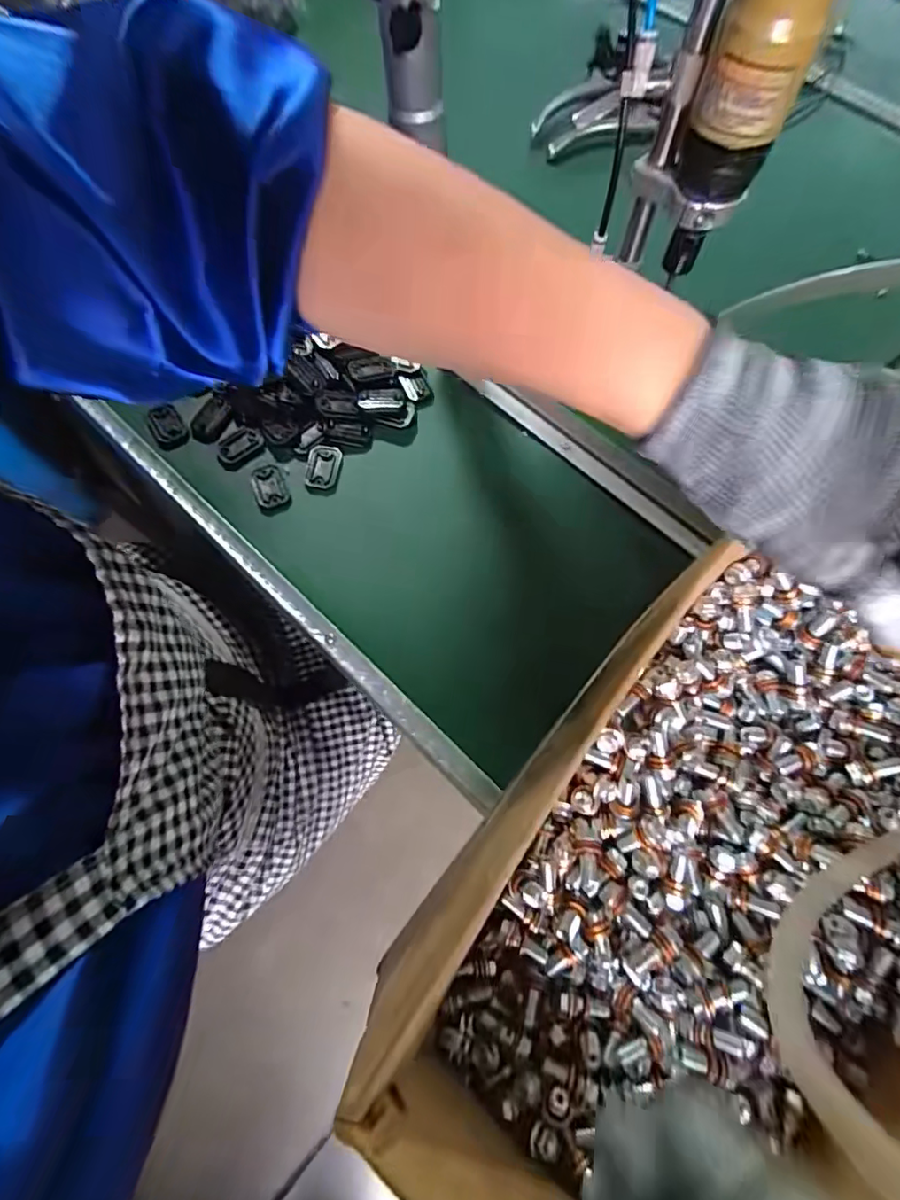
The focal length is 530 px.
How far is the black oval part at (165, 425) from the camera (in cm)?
47.3
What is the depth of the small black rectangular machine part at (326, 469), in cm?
46.3
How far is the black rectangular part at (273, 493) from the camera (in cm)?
45.7
